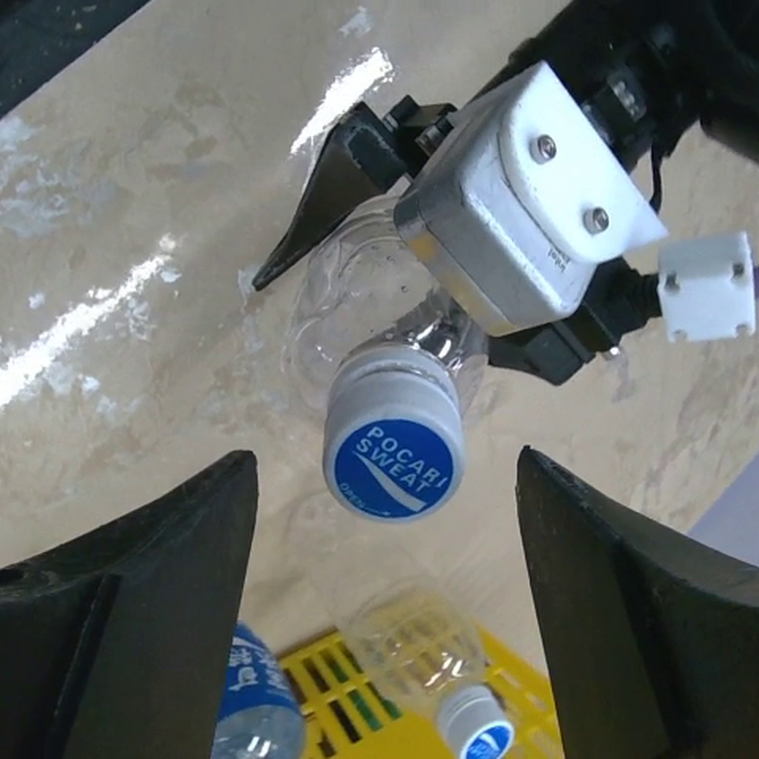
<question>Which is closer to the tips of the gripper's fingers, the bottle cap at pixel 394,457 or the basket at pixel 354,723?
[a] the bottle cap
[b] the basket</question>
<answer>[a]</answer>
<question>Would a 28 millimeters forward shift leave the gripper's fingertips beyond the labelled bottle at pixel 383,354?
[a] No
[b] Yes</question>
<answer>[b]</answer>
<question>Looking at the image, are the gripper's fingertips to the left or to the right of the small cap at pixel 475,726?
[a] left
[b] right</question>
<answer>[a]</answer>
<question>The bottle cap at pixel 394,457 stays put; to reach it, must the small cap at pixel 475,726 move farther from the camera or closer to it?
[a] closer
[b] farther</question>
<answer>[a]</answer>
